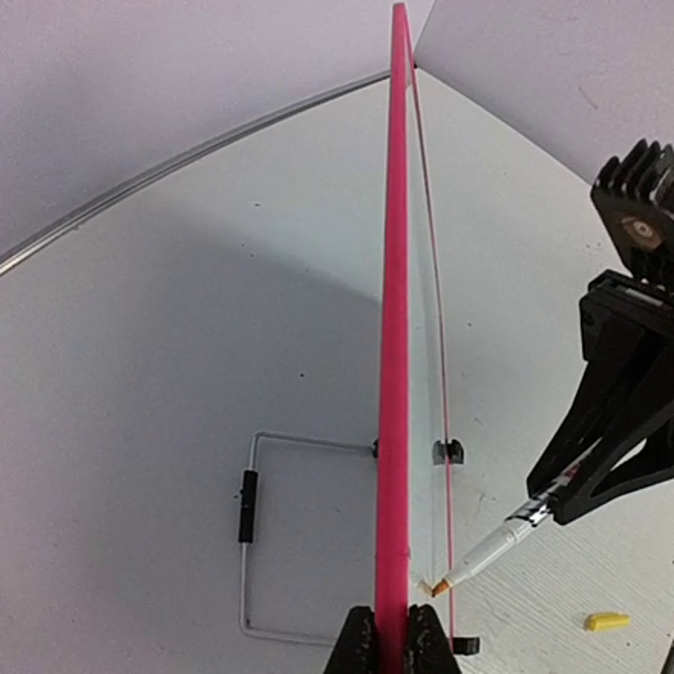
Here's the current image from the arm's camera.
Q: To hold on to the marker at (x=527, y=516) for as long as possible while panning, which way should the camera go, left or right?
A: right
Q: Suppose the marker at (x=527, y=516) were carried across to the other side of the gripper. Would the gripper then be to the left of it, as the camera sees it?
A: no
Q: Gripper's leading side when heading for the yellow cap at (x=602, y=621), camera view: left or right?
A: right
